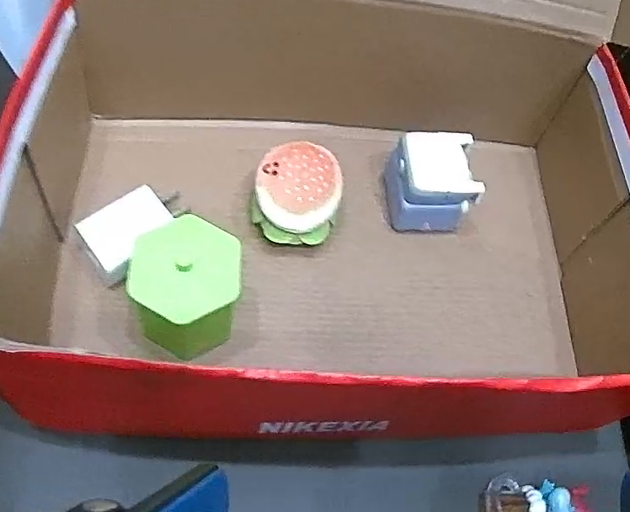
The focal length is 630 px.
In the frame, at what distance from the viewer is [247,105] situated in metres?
0.377

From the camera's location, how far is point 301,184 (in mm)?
332

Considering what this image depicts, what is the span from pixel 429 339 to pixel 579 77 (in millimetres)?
180

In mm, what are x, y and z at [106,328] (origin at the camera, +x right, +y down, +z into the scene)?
(-109, 35, 315)

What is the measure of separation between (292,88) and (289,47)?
33mm

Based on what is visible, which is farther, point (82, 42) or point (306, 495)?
point (82, 42)

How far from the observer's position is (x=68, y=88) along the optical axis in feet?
1.054

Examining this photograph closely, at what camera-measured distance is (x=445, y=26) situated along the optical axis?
318 millimetres

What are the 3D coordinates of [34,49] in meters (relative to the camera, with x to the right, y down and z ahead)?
(-0.138, -0.100, 0.273)

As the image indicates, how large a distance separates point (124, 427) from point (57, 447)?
1.62 inches

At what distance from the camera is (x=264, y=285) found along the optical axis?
33.7 centimetres

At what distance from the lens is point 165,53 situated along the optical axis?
13.27 inches

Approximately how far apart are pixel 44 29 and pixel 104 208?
10.1 centimetres

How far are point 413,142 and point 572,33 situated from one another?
10.9cm

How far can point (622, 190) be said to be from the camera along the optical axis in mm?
297

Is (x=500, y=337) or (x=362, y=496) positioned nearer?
(x=362, y=496)

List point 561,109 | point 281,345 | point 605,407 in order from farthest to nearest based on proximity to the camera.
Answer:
point 561,109
point 281,345
point 605,407

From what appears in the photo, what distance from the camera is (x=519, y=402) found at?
24.2 cm

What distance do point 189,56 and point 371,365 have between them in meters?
0.197

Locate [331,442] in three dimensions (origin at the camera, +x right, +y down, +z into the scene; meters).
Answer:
(0.007, 0.091, 0.301)

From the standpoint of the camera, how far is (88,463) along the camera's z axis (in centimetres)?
27.9

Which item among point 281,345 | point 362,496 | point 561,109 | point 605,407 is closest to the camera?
point 605,407
